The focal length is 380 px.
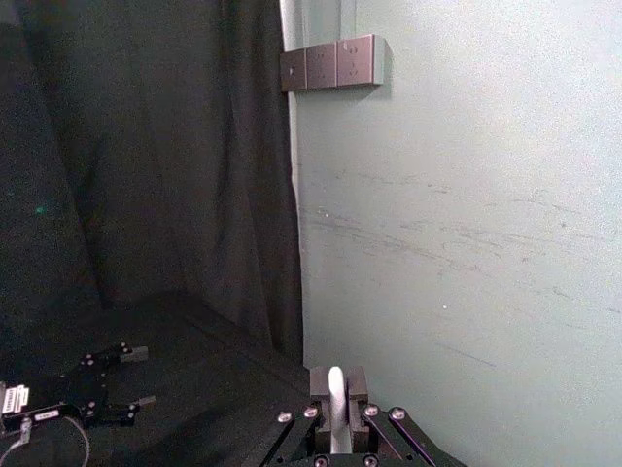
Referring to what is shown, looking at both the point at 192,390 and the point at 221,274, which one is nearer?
the point at 192,390

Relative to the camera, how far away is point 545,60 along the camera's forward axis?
0.568 meters

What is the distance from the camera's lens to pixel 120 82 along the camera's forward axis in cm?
78.1

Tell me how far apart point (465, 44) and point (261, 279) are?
72.0cm

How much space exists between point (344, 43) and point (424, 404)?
2.637 ft

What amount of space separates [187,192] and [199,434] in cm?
55.8

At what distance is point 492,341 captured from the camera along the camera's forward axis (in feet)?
2.386

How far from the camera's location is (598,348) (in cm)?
60.8

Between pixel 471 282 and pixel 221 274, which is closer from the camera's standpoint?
pixel 471 282

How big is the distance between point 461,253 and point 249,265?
541mm

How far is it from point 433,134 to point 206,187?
53.3cm

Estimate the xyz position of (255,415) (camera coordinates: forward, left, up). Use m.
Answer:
(0.557, 0.081, -0.266)

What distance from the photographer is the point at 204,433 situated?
1.744 feet

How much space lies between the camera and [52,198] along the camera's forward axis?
2.504 feet

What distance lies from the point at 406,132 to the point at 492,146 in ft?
0.547

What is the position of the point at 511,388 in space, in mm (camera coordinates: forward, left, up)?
(722, -383, -294)

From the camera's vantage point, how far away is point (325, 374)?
5.83 inches

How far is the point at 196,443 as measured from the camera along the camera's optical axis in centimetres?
51.6

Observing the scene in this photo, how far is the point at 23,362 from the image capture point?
0.712m

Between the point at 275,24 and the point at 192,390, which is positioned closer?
the point at 192,390

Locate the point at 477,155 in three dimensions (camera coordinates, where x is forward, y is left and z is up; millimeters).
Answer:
(667, -293, 138)

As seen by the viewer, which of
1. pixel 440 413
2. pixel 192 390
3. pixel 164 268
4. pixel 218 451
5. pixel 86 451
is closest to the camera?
pixel 86 451

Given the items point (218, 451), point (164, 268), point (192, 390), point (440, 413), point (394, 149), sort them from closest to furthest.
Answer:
1. point (218, 451)
2. point (192, 390)
3. point (394, 149)
4. point (440, 413)
5. point (164, 268)
